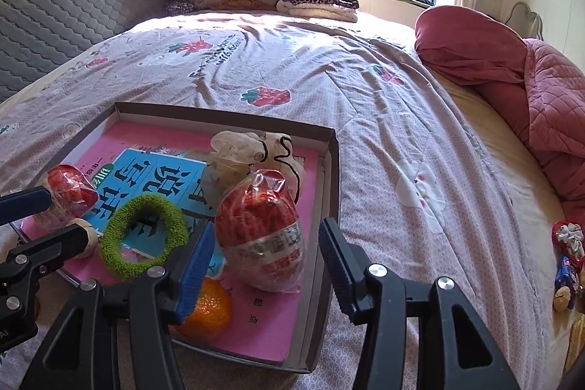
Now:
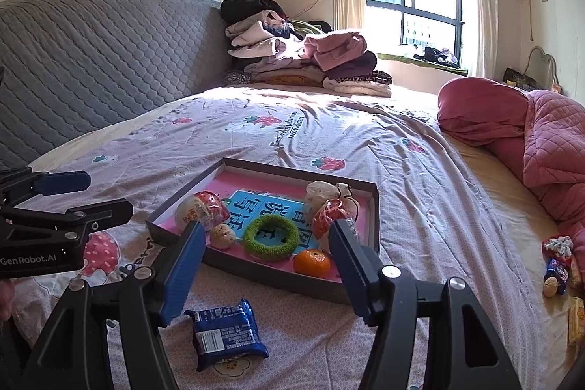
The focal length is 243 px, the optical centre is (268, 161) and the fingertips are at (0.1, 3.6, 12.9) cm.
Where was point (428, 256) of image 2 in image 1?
[422, 268]
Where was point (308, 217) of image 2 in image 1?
[213, 195]
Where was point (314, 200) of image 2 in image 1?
[220, 166]
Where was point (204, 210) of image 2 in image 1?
[53, 199]
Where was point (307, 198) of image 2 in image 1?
[210, 162]
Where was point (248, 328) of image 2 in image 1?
out of view
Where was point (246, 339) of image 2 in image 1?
out of view
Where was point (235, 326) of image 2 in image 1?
out of view
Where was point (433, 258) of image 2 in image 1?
[429, 272]
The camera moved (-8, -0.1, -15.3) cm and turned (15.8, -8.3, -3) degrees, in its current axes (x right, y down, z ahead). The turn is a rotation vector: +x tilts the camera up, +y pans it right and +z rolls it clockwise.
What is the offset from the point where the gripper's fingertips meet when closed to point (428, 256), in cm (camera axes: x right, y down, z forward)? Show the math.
Match in image 1: (422, 268)
Lens distortion: large, but it mostly cancels out here
Corrected for the turn = (422, 268) rotated by (-15.8, 8.3, 3) degrees = (508, 397)
Parallax in y = 397 - 256 = 141 px
Pixels from centre = 397 - 161 = 236 px
Depth = (focal length · move down - pixels from centre · move ahead) / parallax = (243 · (-0.1) - 236 · (-15.3)) / 141 = (-24.3 - (-3610.8)) / 141 = 3586.5 / 141 = 25.4 cm
Right of the camera ≈ 21.3 cm
Down from the camera ≈ 12.7 cm
Offset = (right, down, depth) - fingertips = (21.3, 12.7, 25.4) - (0.1, 3.6, 12.9) = (21.2, 9.1, 12.5) cm
If I closed now, would that point be between the fingertips? no
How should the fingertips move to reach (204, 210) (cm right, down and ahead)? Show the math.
Match in image 1: (53, 199)
Lens distortion: too large to triangulate
Estimated depth ≈ 30.6 cm
Right of the camera ≈ -8.5 cm
Down from the camera ≈ 6.4 cm
Offset = (right, down, depth) - fingertips = (-8.5, 6.4, 30.6) - (0.1, 3.6, 12.9) = (-8.6, 2.8, 17.7) cm
If I closed now, would that point be between the fingertips? no
